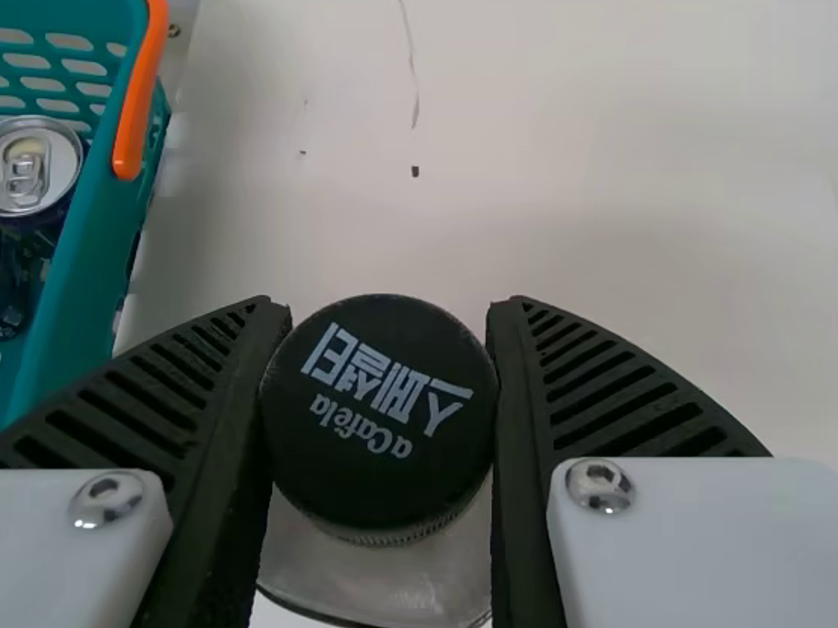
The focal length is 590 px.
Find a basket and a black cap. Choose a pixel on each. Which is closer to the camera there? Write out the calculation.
Basket: at (58, 31), depth ≈ 31.5 cm
Black cap: at (380, 386), depth ≈ 9.3 cm
Compare the depths: 9.3 < 31.5
Closer to the camera: black cap
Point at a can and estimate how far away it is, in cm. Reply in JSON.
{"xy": [20, 167], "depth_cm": 27.5}
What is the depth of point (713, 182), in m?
0.316
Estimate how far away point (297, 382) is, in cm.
9.4
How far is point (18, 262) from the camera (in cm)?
39.2
